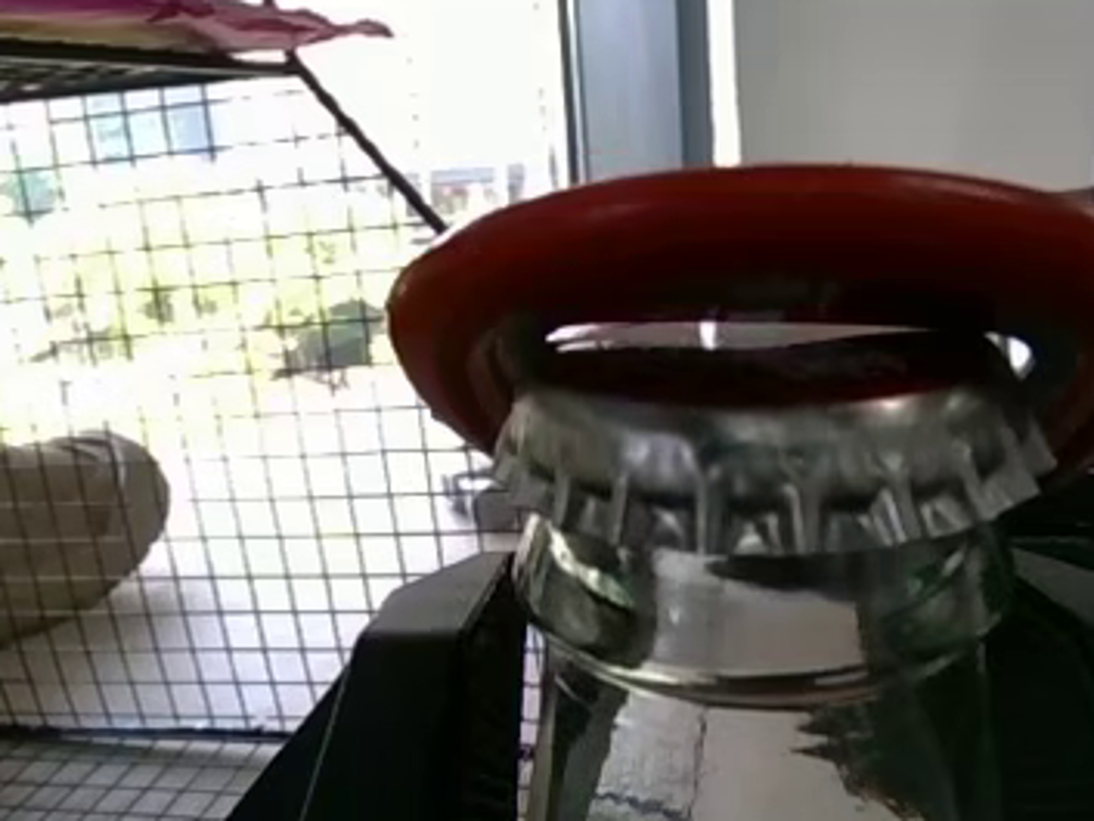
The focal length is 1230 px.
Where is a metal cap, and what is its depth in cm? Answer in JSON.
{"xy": [866, 472], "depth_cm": 6.8}
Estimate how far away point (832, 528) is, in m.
0.068
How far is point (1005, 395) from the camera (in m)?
0.071
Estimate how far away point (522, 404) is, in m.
0.073
